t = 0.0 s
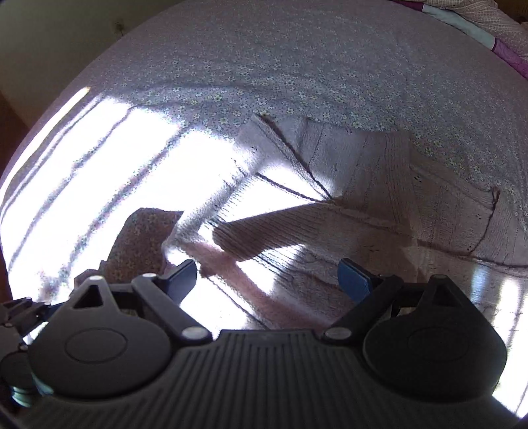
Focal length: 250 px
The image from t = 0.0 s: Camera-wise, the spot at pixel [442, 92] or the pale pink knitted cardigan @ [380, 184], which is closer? the pale pink knitted cardigan @ [380, 184]
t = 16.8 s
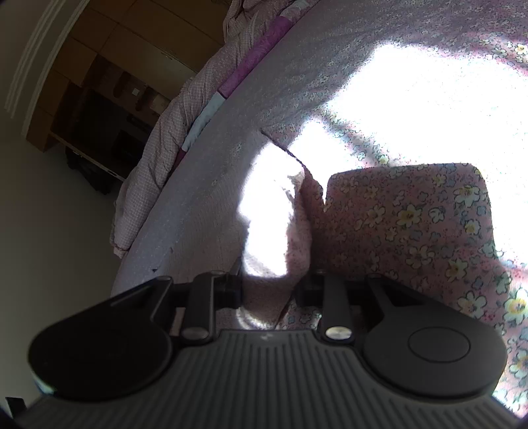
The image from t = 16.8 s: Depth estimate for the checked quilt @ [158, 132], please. 37.0 inches
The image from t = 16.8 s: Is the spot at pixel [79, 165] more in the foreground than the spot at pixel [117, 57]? no
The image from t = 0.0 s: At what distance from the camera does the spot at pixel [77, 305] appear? 2.4 inches
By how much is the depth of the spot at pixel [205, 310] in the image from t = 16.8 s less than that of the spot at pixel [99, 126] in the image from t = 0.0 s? 10.3 inches
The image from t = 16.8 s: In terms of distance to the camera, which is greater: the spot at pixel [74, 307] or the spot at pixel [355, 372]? the spot at pixel [74, 307]
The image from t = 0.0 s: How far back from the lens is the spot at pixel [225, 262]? 8.3 inches
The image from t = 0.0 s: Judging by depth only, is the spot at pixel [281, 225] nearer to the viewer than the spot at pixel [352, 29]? yes
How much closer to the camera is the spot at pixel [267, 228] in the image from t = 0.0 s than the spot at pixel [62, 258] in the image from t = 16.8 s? 55.5 inches
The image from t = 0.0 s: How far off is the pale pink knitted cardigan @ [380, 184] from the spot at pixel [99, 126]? 16.9 inches
